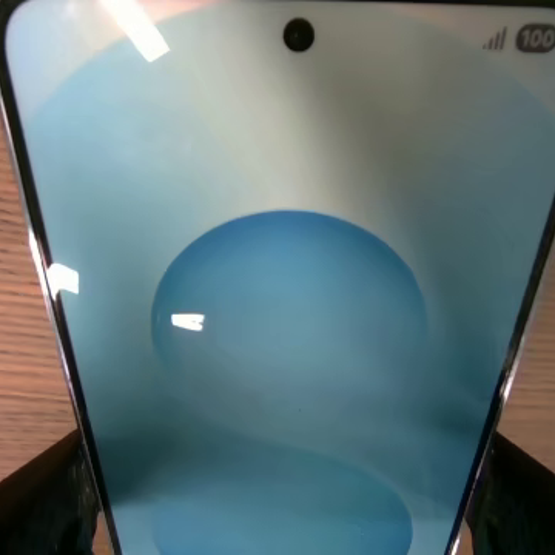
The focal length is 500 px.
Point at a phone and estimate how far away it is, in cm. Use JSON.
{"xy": [298, 161], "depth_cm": 6.1}
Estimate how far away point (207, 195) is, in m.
0.063
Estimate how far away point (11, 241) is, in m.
0.106
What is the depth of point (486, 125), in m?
0.059
